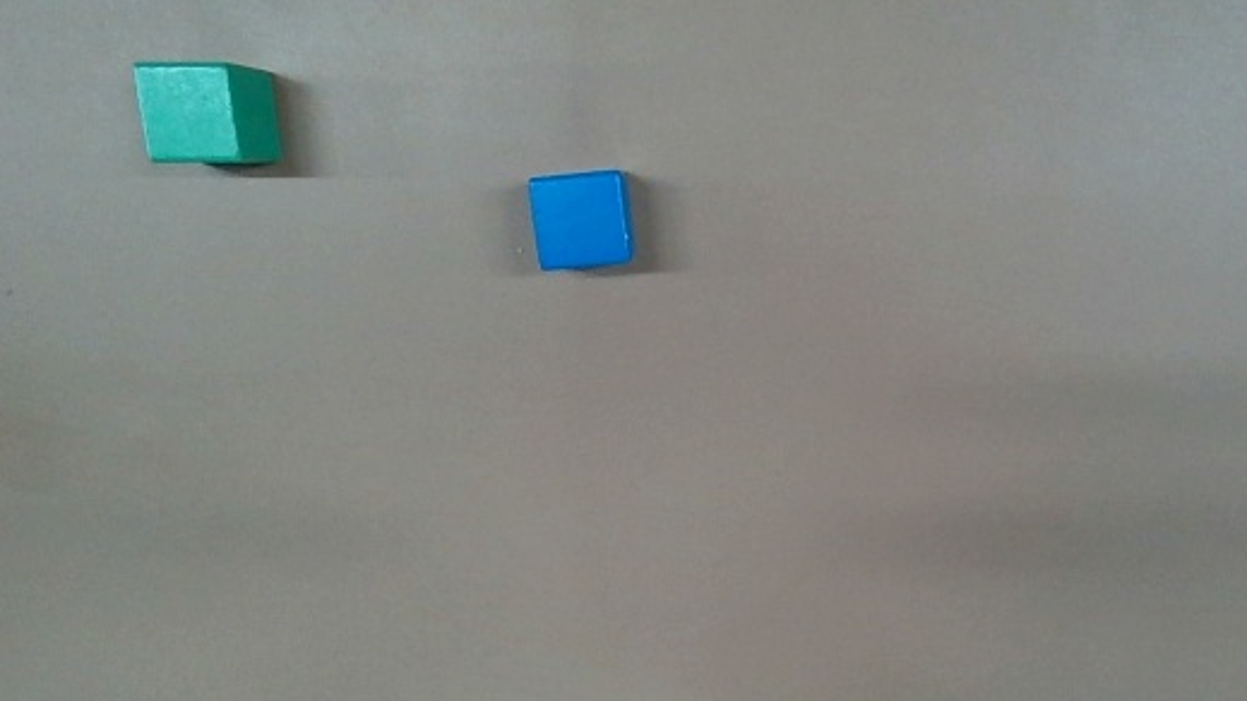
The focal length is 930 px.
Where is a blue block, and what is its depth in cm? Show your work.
Pixel: (580, 210)
Endpoints: (535, 225), (631, 216)
Apparent size = sqrt((631 - 535)^2 + (225 - 216)^2) = 96 px
Real size ≈ 5.2 cm
Distance from the camera = focal length * real size / apparent size = 930 * 5.2 / 96 = 50.4 cm
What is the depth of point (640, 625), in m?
0.623
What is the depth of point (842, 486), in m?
0.598
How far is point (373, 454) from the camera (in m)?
0.588
